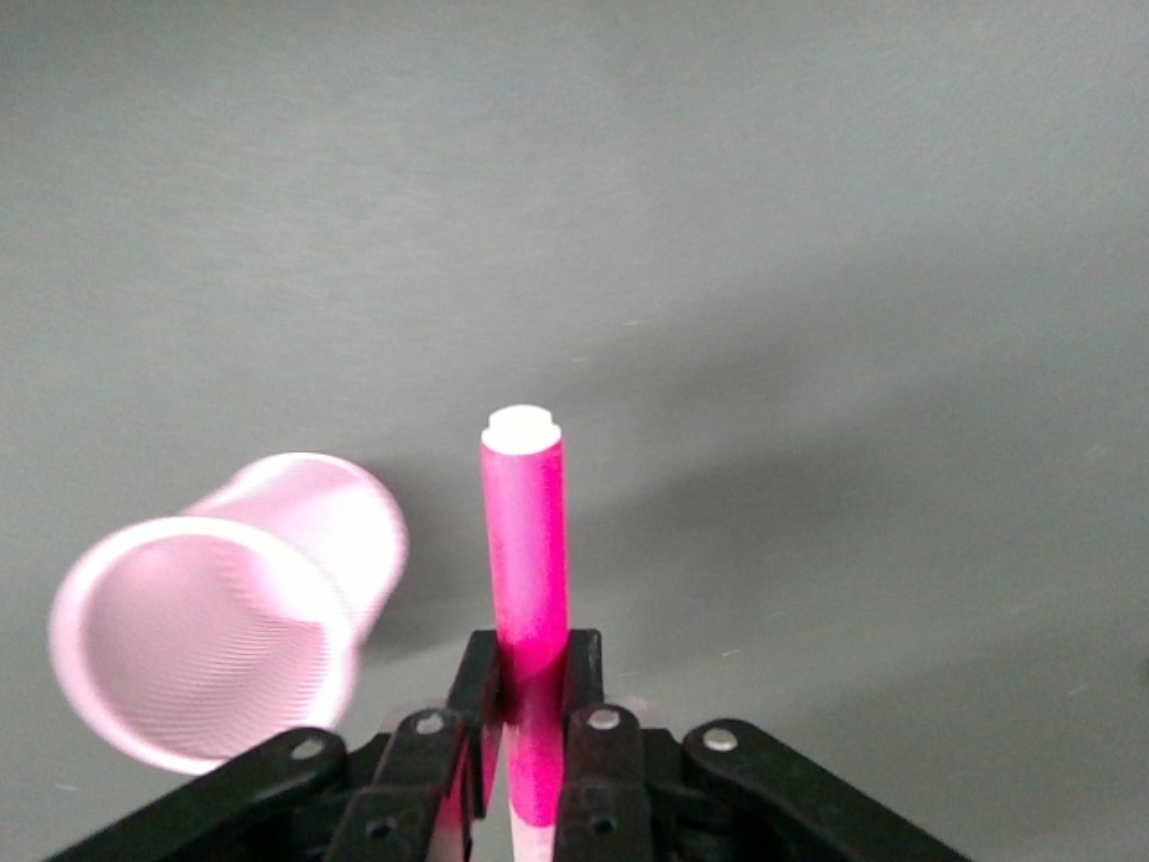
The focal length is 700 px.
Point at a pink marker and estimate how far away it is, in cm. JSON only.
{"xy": [521, 440], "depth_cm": 12.8}
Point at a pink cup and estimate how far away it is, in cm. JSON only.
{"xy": [209, 627], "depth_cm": 28.0}
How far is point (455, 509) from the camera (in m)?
0.31
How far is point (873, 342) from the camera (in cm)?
29.8
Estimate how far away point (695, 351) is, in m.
0.30
